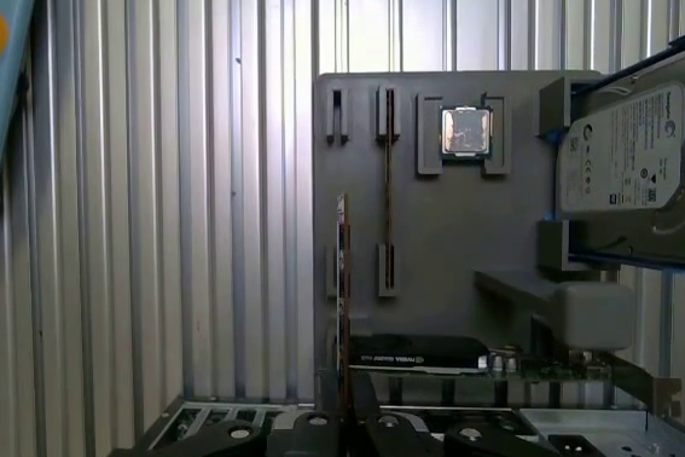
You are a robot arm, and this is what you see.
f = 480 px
the square silver processor chip at column 466, row 131 grasp width: 3.3 cm.
distance between the slatted table at column 164, row 186 and the square silver processor chip at column 466, row 131: 22.1 cm.
closer to camera (the graphics card at column 423, row 356 vs the square silver processor chip at column 466, row 131): The graphics card.
the slatted table at column 164, row 186 depth value: 35.6 cm.
